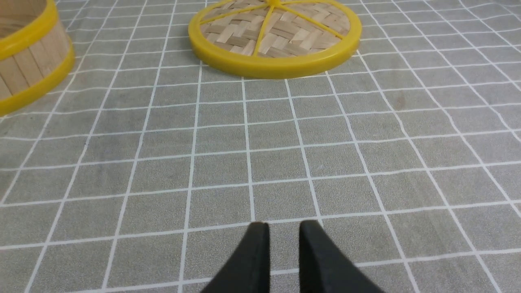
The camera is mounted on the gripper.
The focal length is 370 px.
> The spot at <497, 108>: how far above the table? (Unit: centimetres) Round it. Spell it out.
zero centimetres
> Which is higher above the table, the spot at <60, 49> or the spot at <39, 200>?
the spot at <60, 49>
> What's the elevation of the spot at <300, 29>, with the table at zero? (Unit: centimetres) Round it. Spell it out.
three centimetres
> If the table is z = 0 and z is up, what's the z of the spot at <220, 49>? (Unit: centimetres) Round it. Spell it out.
two centimetres
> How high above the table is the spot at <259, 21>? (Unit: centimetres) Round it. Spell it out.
three centimetres
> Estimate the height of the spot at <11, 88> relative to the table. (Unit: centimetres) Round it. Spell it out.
two centimetres
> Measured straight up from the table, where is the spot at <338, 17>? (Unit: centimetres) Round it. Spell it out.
two centimetres
